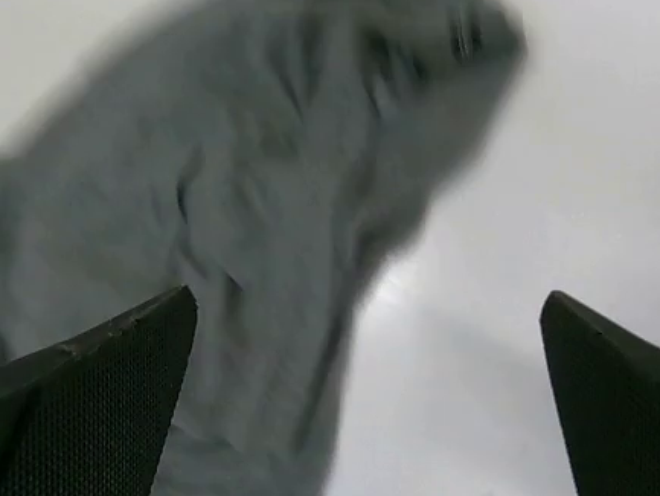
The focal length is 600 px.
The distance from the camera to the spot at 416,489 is 36.1 cm.
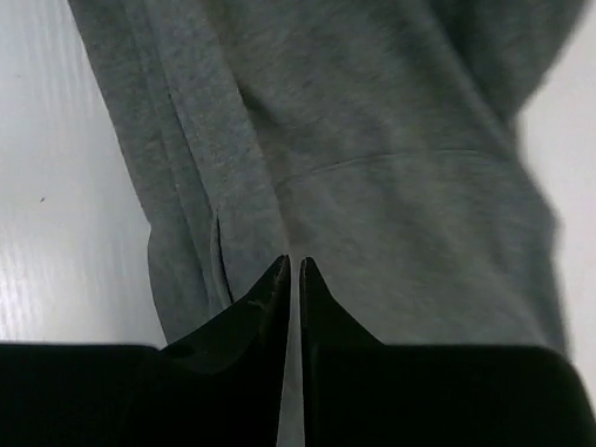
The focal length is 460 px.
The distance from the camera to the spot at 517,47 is 21.3 cm.
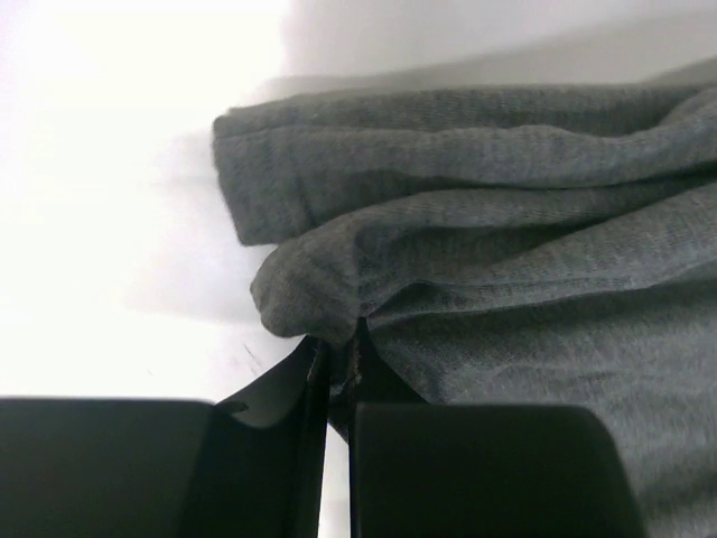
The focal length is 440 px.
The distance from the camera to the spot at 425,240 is 12.8 cm.
